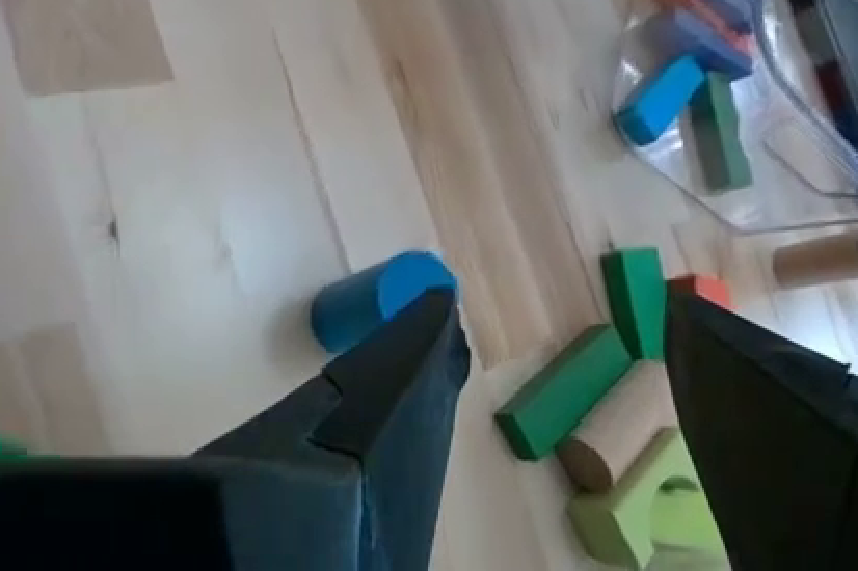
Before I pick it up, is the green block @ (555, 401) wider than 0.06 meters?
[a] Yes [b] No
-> [b]
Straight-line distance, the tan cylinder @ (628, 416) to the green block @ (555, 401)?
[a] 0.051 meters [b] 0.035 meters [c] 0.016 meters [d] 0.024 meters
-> [b]
